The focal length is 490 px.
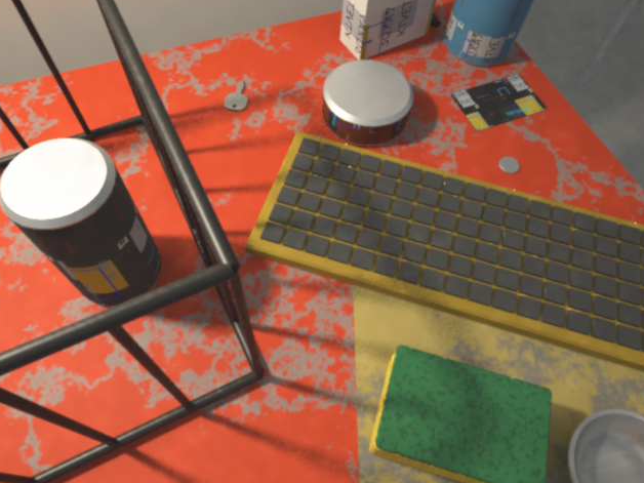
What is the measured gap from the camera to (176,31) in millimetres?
590

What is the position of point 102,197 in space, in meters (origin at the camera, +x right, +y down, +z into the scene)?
(-0.127, -0.025, 0.287)

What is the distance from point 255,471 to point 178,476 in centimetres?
5.0

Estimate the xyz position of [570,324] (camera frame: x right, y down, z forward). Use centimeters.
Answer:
(18.9, 6.3, 37.0)

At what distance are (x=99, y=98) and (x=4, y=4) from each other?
0.137m

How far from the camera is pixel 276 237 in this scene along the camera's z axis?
0.397 meters

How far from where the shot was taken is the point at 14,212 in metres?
0.278

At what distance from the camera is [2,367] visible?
180mm

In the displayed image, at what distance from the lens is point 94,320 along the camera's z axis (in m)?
0.189

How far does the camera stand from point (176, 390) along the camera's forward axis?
29.3cm

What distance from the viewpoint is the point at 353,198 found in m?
0.419

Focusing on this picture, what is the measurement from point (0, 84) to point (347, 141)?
1.331ft

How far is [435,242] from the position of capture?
0.400 m

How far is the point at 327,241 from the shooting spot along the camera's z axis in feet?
1.302

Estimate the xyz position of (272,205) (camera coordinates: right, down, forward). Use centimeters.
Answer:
(-4.2, -3.0, 41.5)

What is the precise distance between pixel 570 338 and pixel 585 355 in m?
0.023
